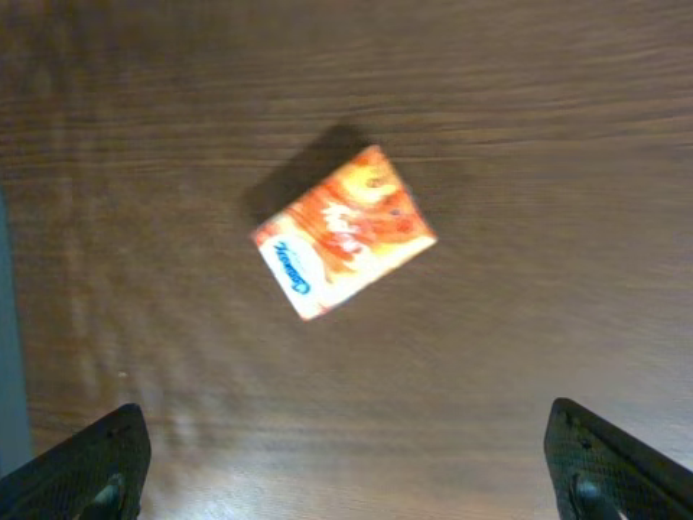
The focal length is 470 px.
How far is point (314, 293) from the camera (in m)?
0.22
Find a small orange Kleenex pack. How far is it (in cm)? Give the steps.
Position in the image: (351, 230)
Endpoints: (275, 275), (408, 191)
Size in the image = sqrt((408 - 275)^2 + (275 - 191)^2) = 157 px
Physical size: about 7.4 cm
Distance = focal length * physical size / size in the image = 470 * 7.4 / 157 = 22.2 cm
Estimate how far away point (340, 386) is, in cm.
25.5
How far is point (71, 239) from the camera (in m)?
0.29
